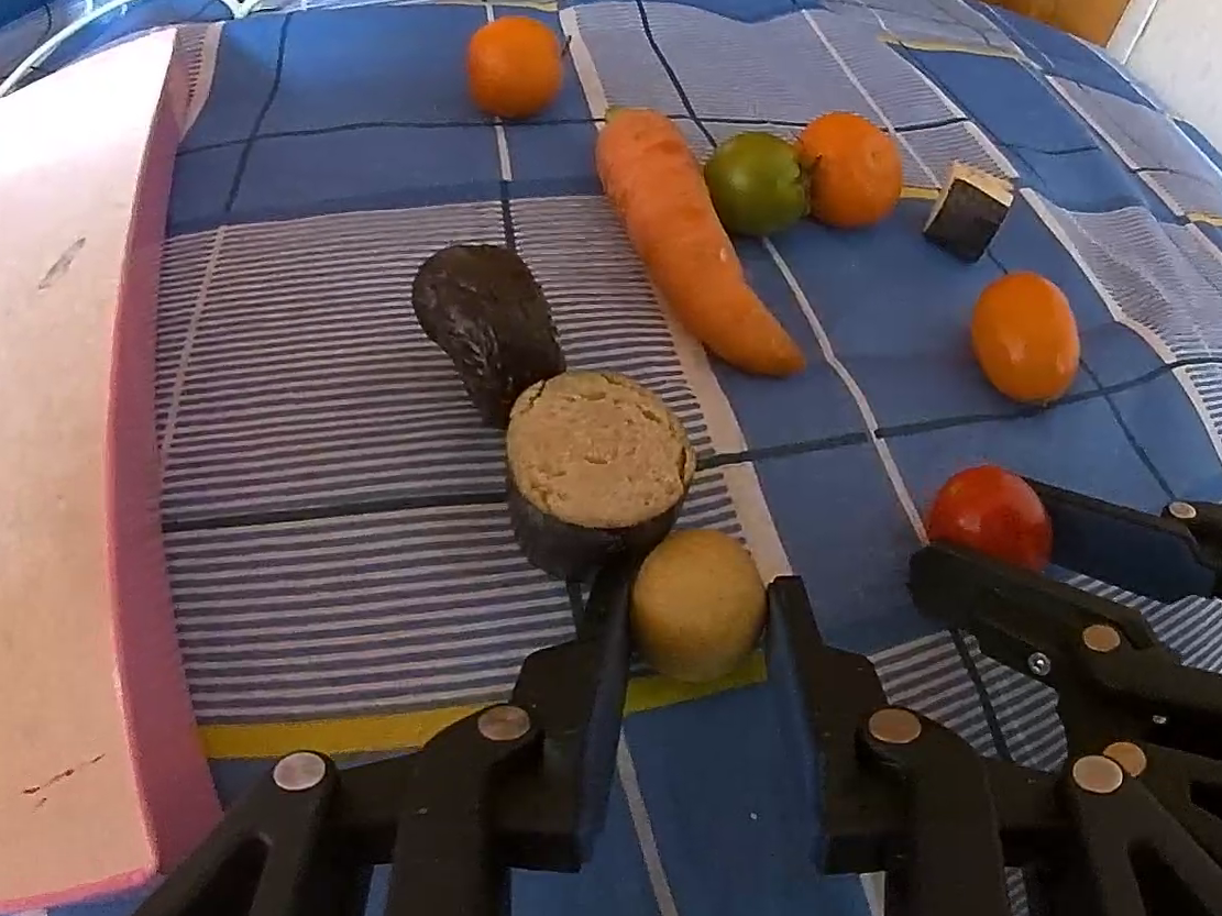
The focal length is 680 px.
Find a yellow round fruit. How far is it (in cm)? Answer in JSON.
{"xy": [696, 602], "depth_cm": 10.7}
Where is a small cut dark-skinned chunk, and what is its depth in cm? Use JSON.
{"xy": [970, 214], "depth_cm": 20.8}
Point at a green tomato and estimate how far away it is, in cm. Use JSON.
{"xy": [756, 181], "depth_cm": 18.9}
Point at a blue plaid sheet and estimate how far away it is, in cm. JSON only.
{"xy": [348, 166], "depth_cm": 19.2}
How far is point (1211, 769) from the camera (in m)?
0.066
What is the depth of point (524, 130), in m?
0.220
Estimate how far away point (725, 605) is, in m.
0.107
